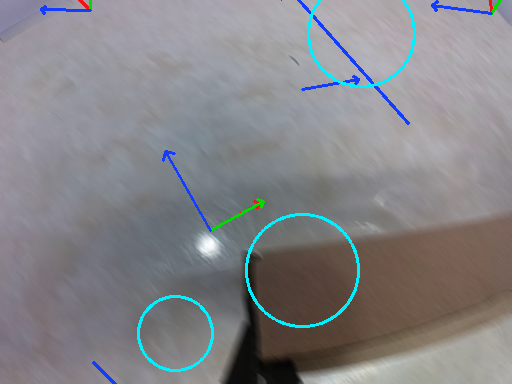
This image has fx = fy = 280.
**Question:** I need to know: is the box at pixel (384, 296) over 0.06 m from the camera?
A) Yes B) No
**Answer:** A

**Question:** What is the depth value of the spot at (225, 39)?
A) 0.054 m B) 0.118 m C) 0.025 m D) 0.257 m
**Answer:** D

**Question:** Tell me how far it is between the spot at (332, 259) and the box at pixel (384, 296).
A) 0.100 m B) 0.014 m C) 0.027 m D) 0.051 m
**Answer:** C

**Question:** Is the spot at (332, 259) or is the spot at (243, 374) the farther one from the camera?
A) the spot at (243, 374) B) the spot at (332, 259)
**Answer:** B

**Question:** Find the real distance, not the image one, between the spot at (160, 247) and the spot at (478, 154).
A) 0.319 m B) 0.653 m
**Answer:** A

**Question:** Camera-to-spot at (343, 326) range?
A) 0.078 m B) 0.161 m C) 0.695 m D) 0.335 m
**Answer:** A

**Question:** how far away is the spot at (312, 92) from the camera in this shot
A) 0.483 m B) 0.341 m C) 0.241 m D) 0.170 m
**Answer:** C

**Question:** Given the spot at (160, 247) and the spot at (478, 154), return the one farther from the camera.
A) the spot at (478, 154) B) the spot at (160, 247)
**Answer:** A

